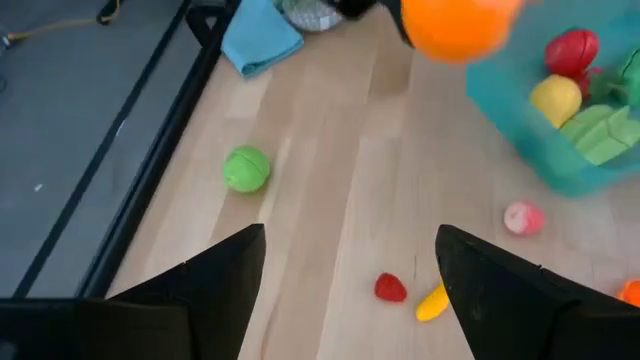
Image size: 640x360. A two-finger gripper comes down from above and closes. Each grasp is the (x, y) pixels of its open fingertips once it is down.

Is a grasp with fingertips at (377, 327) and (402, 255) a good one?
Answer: Yes

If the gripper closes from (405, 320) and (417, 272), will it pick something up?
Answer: No

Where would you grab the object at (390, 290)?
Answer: [[384, 314], [398, 266]]

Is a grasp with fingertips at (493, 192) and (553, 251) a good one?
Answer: Yes

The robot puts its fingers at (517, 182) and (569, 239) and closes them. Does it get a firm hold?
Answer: No

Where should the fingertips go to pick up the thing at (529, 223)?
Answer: [[494, 203], [548, 240]]

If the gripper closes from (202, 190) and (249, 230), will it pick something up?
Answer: No

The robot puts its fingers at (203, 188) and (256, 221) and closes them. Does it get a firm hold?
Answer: No

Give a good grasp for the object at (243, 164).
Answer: [[223, 202], [279, 152]]

